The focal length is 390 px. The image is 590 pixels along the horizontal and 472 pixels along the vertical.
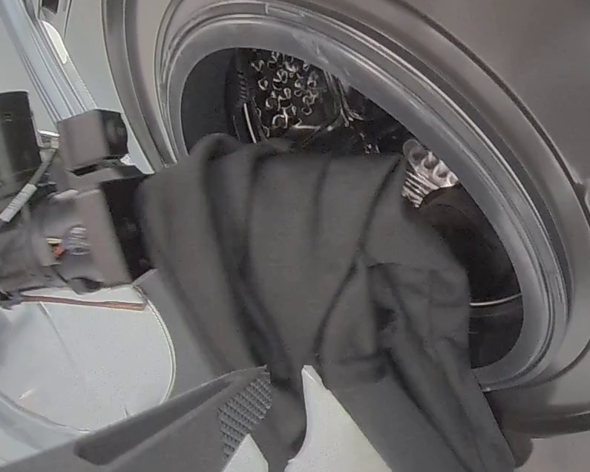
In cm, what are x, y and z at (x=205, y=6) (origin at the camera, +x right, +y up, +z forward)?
(-5.2, 11.1, 18.0)

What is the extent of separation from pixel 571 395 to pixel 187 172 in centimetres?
25.8

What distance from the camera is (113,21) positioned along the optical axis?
25.7 centimetres

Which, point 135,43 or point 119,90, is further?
point 119,90

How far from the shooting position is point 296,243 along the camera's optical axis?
0.612 feet

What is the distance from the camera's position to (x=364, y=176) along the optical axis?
7.12 inches

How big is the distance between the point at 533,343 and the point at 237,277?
15.6cm

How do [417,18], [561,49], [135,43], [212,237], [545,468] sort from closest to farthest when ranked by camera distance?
[561,49] → [417,18] → [212,237] → [135,43] → [545,468]

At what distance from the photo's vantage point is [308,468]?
65.9 cm

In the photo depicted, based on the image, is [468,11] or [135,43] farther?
[135,43]

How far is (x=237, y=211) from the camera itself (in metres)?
0.188

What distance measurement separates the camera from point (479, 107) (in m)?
0.114

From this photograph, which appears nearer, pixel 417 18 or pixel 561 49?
pixel 561 49

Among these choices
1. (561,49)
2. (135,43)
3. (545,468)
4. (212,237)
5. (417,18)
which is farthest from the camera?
(545,468)

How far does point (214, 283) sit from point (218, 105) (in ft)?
0.576

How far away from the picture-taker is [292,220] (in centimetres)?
18.6

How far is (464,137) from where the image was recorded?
12.3 centimetres

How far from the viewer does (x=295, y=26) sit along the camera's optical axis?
0.467ft

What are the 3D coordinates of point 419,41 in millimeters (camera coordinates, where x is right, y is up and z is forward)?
(38, 64, 113)

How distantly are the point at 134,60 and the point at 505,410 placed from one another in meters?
0.397

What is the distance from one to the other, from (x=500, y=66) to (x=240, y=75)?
0.747 ft

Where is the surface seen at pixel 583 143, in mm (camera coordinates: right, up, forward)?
(87, 27, 93)

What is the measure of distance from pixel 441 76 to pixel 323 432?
2.357 feet
